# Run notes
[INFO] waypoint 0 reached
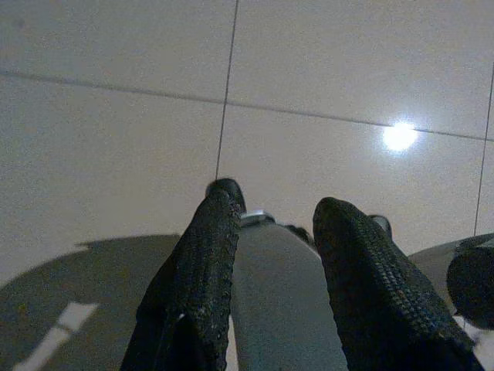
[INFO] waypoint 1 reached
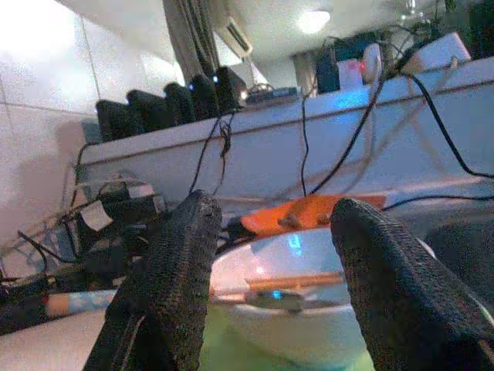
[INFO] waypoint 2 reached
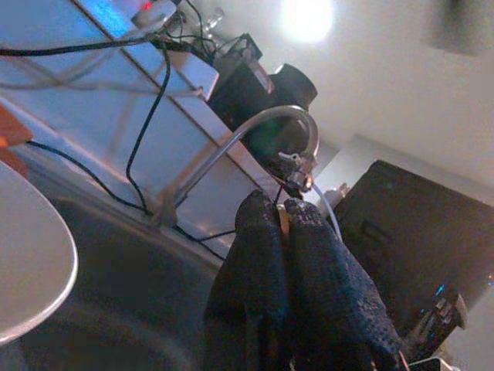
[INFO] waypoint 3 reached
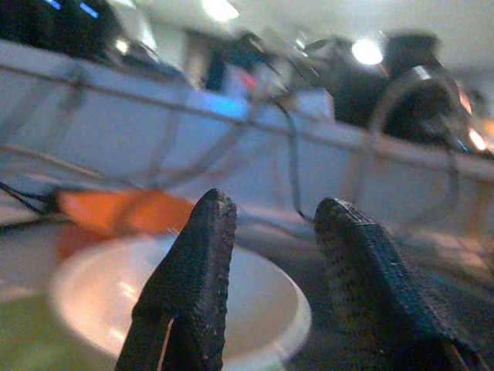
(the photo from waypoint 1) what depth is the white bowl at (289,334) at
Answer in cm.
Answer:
Around 17.5 centimeters.
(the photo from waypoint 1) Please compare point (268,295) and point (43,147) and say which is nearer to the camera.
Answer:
The closer one is point (268,295).
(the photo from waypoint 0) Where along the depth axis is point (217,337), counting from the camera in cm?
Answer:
It's 6.2 centimeters away.
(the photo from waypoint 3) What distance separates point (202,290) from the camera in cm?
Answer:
I'd say 6.2 centimeters.
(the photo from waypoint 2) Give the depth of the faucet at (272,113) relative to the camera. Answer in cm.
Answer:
57.0 centimeters or so.
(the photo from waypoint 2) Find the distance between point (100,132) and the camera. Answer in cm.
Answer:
52.3 centimeters.
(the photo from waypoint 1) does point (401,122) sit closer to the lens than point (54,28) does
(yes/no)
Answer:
yes
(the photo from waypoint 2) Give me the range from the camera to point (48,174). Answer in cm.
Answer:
Close to 43.5 centimeters.
